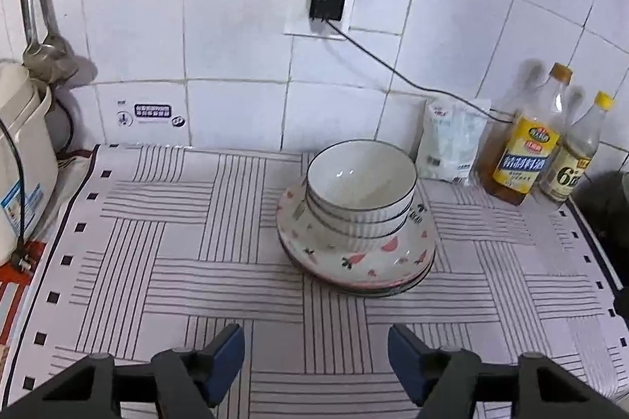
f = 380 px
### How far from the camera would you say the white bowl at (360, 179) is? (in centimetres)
40.2 cm

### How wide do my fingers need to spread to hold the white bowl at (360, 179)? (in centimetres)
11.5 cm

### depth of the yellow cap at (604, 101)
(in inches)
17.2 in

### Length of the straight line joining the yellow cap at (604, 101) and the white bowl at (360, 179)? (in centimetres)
45.6 cm

